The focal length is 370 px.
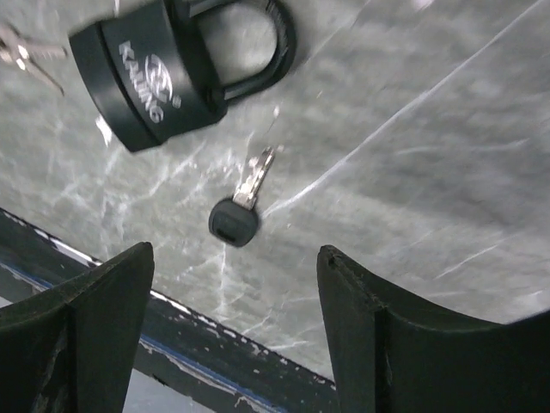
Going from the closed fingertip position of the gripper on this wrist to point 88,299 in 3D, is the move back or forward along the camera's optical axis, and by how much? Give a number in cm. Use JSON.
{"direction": "back", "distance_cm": 6.1}

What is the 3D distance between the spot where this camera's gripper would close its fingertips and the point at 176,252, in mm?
101

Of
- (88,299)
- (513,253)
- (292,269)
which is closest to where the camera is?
(88,299)

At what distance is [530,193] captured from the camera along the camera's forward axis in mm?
157

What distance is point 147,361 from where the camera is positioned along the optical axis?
0.318 metres

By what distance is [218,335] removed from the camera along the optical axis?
0.894ft

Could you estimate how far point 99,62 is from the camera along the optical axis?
14.5cm

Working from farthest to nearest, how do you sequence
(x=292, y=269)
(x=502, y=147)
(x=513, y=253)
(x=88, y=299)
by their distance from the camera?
(x=292, y=269), (x=513, y=253), (x=502, y=147), (x=88, y=299)

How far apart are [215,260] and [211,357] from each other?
0.106m

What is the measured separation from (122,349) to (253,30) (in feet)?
0.418

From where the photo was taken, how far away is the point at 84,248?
26.4 cm

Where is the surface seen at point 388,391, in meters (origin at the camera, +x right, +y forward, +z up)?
(0.022, 0.075, -0.037)

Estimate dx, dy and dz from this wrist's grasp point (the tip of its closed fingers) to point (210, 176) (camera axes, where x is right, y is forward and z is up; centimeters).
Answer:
(-1.9, 4.8, 3.4)

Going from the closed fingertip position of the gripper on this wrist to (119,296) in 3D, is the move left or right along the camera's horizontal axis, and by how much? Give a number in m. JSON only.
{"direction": "left", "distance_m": 0.030}

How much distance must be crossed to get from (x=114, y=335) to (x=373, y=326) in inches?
2.76

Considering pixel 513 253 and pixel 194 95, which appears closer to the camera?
pixel 194 95

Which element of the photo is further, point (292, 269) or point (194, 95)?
point (292, 269)

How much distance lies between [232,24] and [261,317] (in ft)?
0.579

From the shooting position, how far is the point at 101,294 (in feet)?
0.307

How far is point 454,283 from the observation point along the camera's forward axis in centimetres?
19.1

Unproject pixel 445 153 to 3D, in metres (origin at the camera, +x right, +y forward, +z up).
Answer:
(0.070, 0.157, 0.022)

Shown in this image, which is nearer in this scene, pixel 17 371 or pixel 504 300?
pixel 17 371

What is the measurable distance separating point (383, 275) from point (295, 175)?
0.072m

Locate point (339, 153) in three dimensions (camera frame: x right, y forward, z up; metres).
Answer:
(0.028, 0.170, 0.024)

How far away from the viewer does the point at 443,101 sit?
0.482 feet

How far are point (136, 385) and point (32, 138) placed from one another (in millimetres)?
253

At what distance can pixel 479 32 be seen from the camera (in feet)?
0.433
